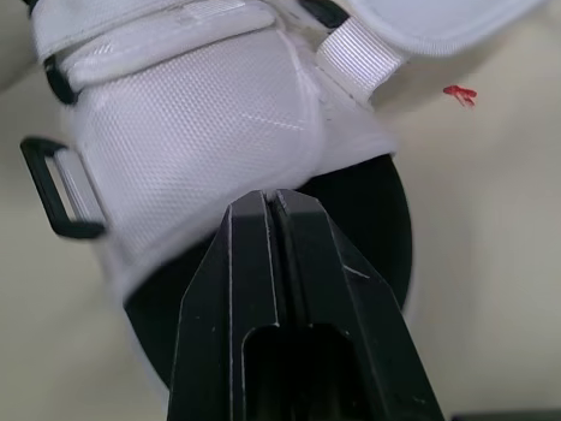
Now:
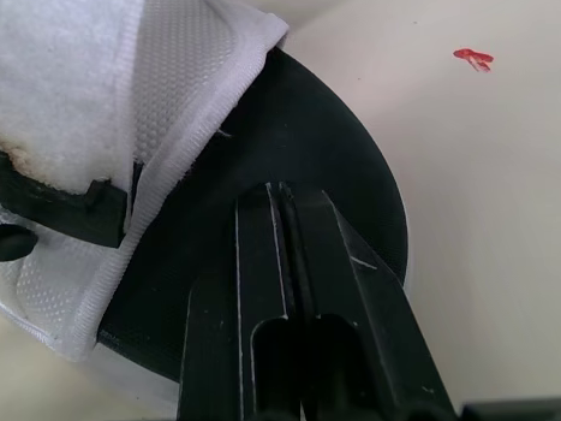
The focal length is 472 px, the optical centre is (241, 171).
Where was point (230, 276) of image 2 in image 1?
on the gripper
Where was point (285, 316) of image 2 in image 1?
on the gripper
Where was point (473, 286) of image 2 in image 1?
[461, 313]
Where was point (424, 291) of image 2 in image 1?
[423, 319]
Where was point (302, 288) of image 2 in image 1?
on the gripper
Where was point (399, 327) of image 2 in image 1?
on the gripper
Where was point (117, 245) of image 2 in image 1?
on the gripper
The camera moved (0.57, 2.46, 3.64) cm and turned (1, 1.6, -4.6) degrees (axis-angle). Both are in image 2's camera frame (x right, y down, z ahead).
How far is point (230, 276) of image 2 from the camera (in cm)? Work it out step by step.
Same point in image 1: it moves with the camera, so can't triangulate
Depth ≈ 6.9 cm
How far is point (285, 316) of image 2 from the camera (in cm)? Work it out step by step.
Same point in image 1: it moves with the camera, so can't triangulate
Depth ≈ 6.0 cm
